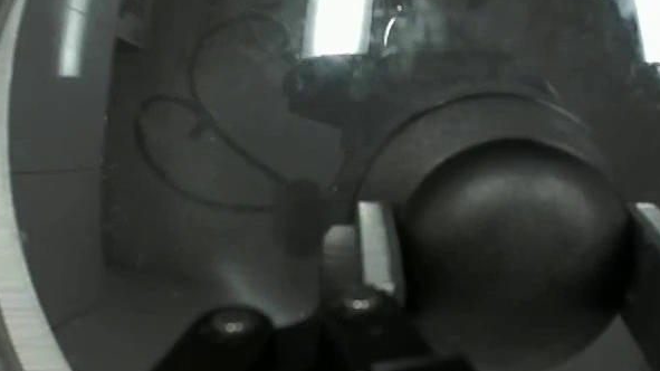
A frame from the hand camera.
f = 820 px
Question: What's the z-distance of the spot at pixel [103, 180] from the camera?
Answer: I'd say 7.8 inches.

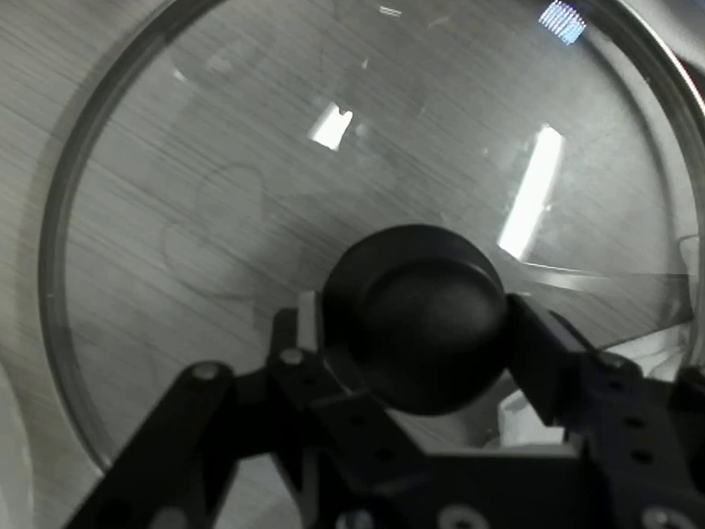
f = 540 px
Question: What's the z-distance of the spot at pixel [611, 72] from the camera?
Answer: I'd say 7.9 inches.

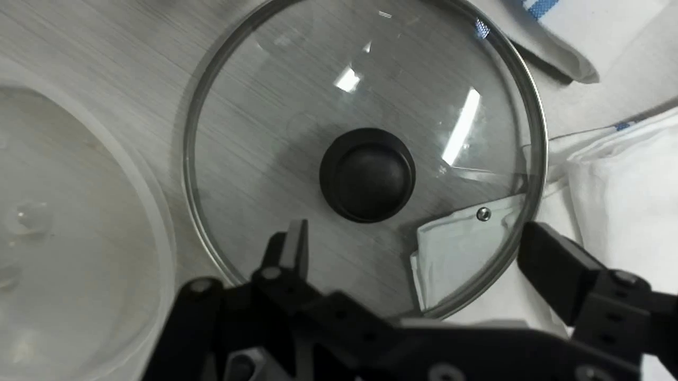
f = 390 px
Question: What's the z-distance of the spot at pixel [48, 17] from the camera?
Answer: I'd say 9.9 inches.

